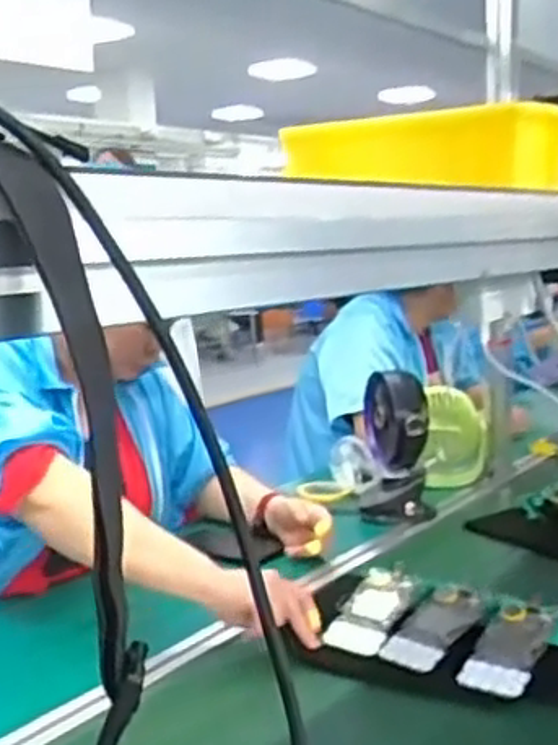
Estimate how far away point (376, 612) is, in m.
1.14
